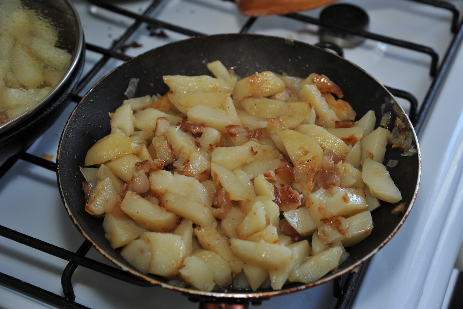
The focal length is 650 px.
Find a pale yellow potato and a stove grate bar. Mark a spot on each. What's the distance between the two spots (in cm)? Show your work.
Pale yellow potato: at (198, 83), depth ≈ 55.4 cm
Stove grate bar: at (373, 36), depth ≈ 61.3 cm
Offset in the image plane ≈ 17.0 cm
Depth offset = 61.3 − 55.4 = 5.9 cm
Total distance = √(offset in the image plane² + depth offset²) = √(17.0² + 5.9²) = 18.0 cm
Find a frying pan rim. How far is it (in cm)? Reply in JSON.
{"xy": [240, 295], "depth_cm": 41.7}
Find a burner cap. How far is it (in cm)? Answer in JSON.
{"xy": [344, 21], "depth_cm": 66.7}
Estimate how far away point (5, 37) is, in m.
0.533
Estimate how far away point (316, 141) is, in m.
0.510
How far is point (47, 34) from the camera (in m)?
0.551
